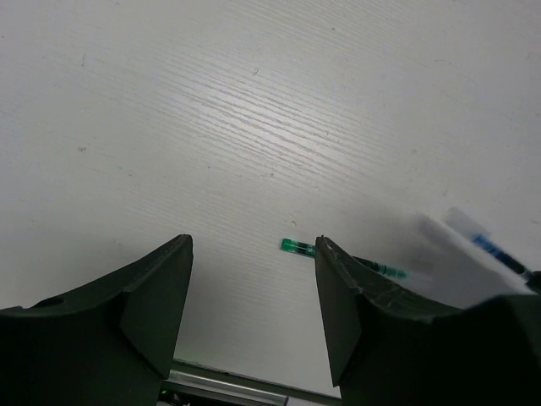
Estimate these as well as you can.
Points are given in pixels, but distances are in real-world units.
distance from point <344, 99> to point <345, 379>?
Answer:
0.231 metres
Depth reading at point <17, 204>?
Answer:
0.237 metres
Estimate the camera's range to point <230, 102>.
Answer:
0.257 metres
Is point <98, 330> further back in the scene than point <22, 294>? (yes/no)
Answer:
no
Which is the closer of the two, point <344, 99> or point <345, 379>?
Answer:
point <345, 379>
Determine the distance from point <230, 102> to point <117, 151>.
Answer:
0.093 metres
